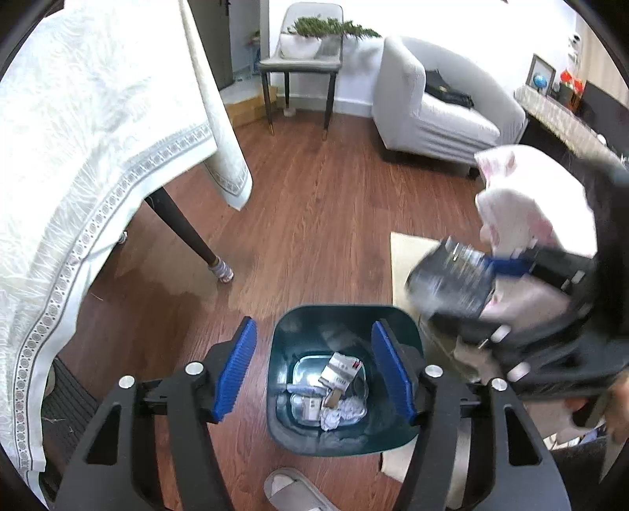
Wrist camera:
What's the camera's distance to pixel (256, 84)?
192 centimeters
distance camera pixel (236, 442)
44 centimeters
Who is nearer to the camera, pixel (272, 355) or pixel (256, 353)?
pixel (272, 355)
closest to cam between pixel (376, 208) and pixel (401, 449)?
pixel (401, 449)
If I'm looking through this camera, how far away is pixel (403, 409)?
7 centimeters
